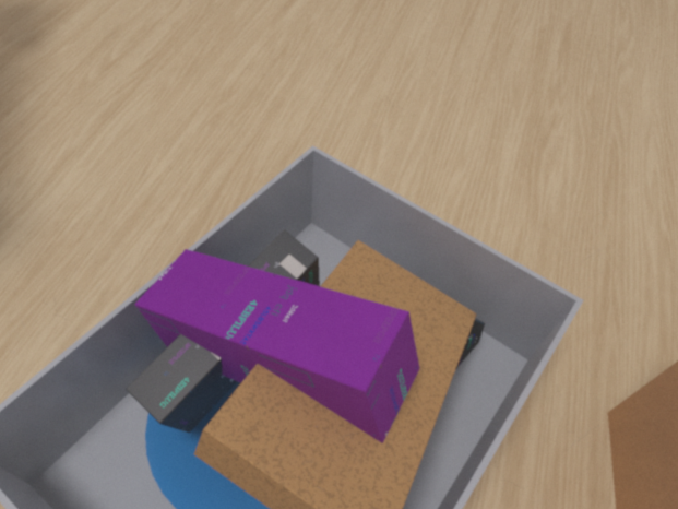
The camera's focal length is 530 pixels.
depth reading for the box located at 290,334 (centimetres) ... 35
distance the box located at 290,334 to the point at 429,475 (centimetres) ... 23
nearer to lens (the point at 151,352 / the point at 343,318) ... point at 343,318
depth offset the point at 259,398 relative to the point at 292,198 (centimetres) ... -23
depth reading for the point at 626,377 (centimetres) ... 55
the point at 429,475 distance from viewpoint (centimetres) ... 47
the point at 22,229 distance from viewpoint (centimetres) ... 61
